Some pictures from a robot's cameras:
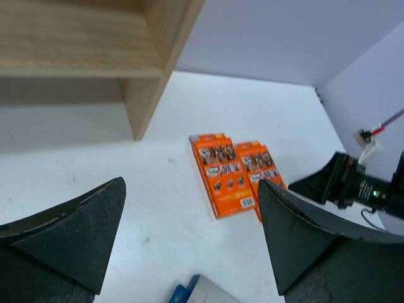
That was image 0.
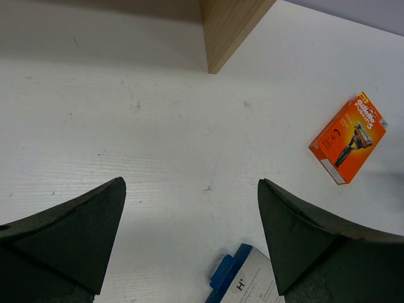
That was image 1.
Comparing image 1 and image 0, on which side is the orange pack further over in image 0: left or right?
left

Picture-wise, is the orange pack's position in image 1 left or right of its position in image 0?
right

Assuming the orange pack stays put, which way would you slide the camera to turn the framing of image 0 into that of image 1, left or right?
left

